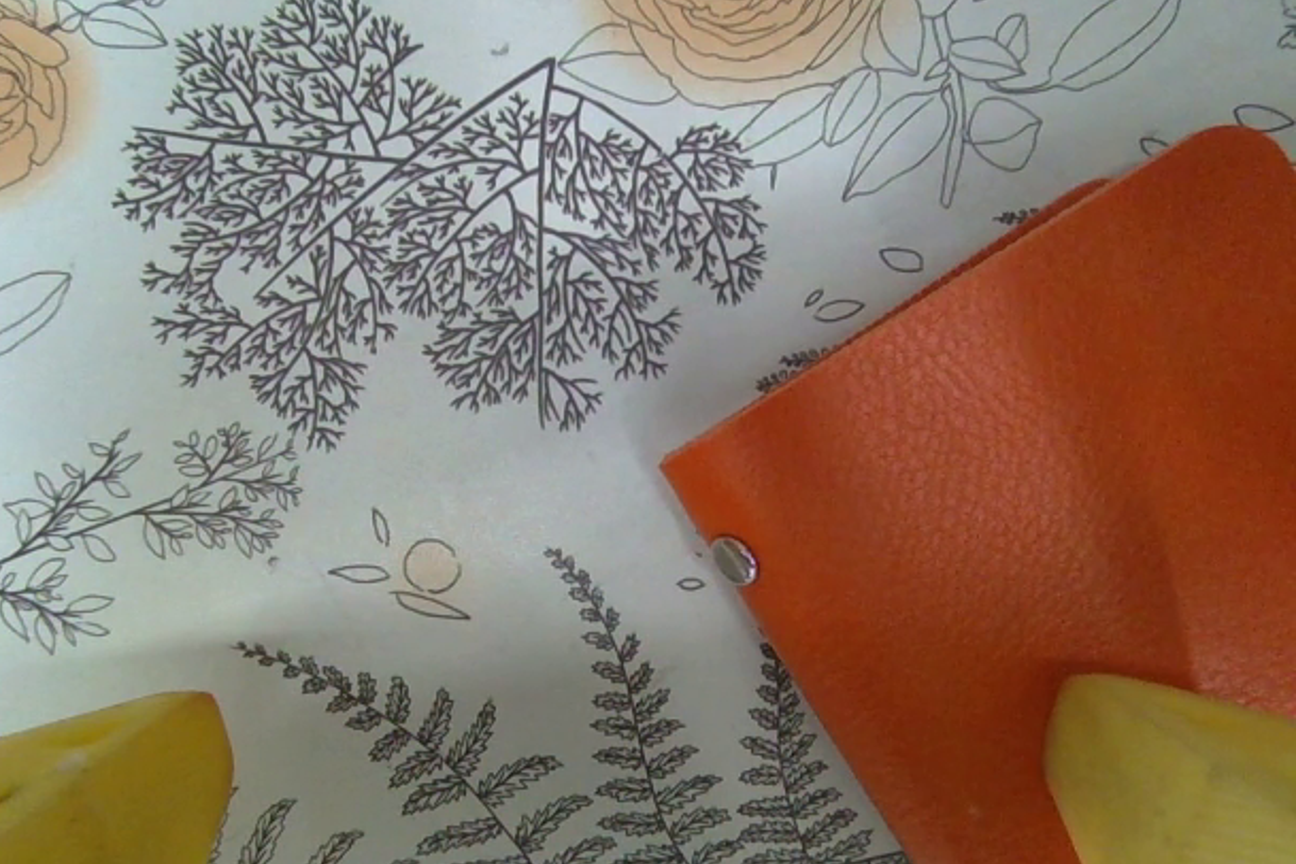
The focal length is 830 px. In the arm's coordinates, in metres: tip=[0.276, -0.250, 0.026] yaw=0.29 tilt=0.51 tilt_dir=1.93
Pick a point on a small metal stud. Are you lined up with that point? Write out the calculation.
Small metal stud: pixel (735, 560)
Going straight down, the gripper lands at: (641, 696)
Gap right in the picture ≈ 0.012 m
Gap up in the picture ≈ 0.018 m
Picture right, in the arm's axes = (cos(yaw), sin(yaw)) = (cos(0.29), sin(0.29)) = (0.958, 0.286)
Picture up, in the arm's axes = (-sin(yaw), cos(yaw)) = (-0.286, 0.958)
Move = gap right × picture right + gap up × picture up = 0.012 × (0.958, 0.286) + 0.018 × (-0.286, 0.958) = (0.006, 0.021) m
Target = tip + move = (0.276, -0.250) + (0.006, 0.021) = (0.282, -0.229) m
Distance to move = √(0.006² + 0.021²) = 0.022 m
Lined up (within 0.02 m)? 0.022 ≥ 0.02, so no
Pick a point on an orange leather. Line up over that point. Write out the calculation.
Orange leather: pixel (1028, 486)
Going straight down, the gripper lands at: (641, 696)
Gap right in the picture ≈ 0.043 m
Gap up in the picture ≈ 0.027 m
Picture right, in the arm's axes = (cos(yaw), sin(yaw)) = (cos(0.29), sin(0.29)) = (0.958, 0.286)
Picture up, in the arm's axes = (-sin(yaw), cos(yaw)) = (-0.286, 0.958)
Move = gap right × picture right + gap up × picture up = 0.043 × (0.958, 0.286) + 0.027 × (-0.286, 0.958) = (0.033, 0.038) m
Target = tip + move = (0.276, -0.250) + (0.033, 0.038) = (0.309, -0.212) m
Distance to move = √(0.033² + 0.038²) = 0.050 m
Already lined up (within 0.02 m)? 0.050 ≥ 0.02, so no
